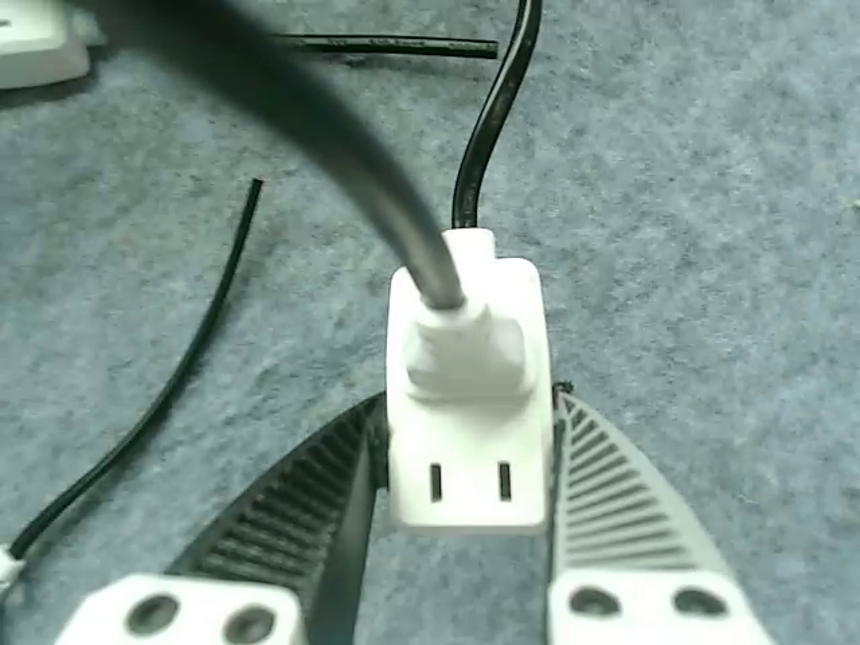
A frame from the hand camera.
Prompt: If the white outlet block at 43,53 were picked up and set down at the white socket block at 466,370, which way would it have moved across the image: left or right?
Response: right

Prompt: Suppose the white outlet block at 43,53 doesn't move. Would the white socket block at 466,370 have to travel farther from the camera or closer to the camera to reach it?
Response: farther

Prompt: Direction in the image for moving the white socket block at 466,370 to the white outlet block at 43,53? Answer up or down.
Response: up

